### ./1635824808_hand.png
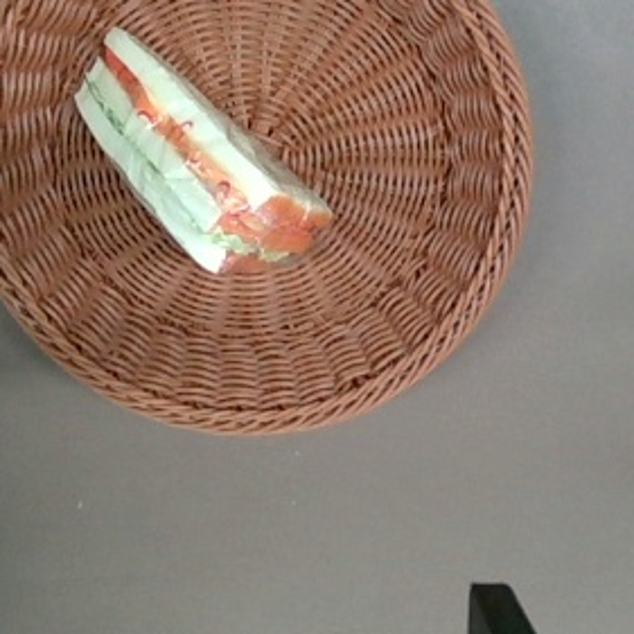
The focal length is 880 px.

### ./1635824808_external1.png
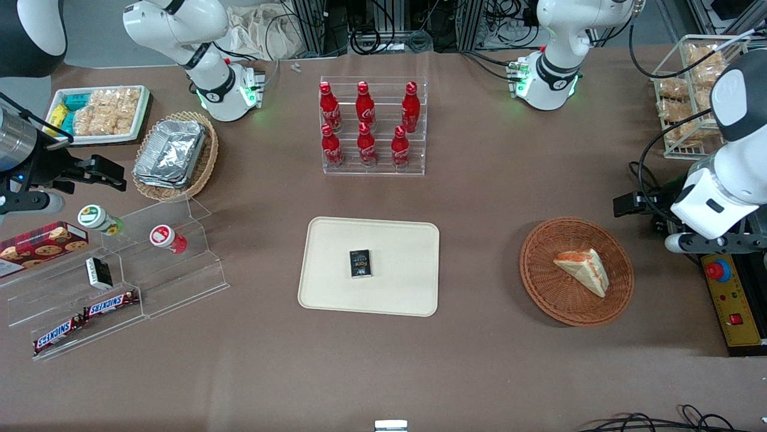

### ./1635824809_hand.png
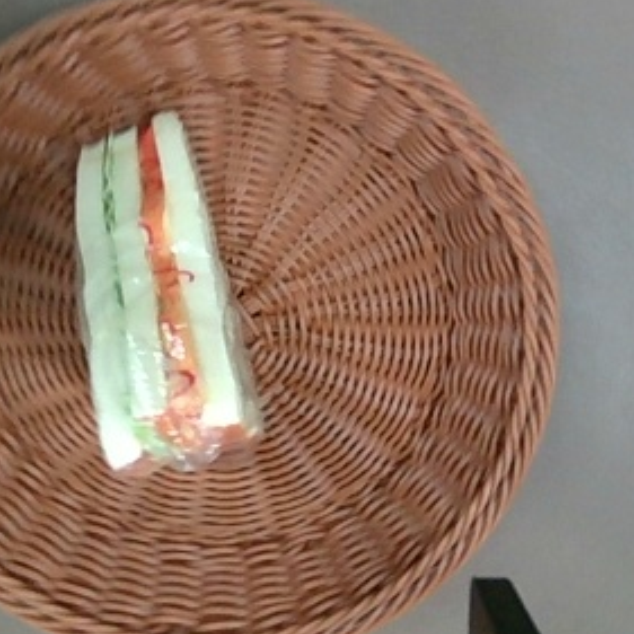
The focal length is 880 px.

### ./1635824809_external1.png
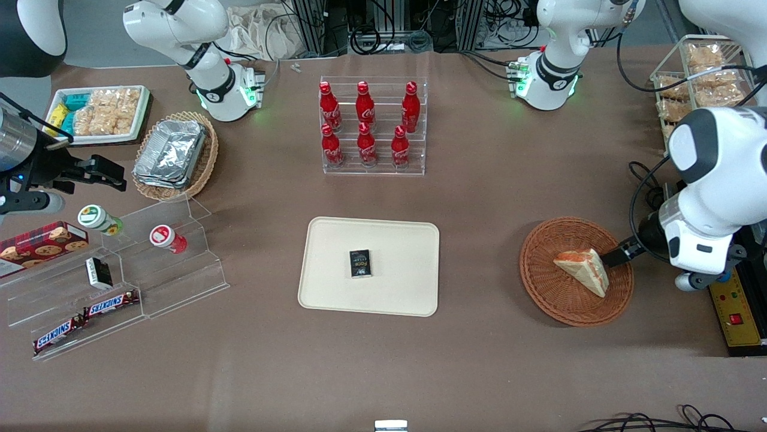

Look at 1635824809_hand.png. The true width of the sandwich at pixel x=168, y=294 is 0.054 metres.
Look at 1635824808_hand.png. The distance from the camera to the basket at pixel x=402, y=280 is 0.514 metres.
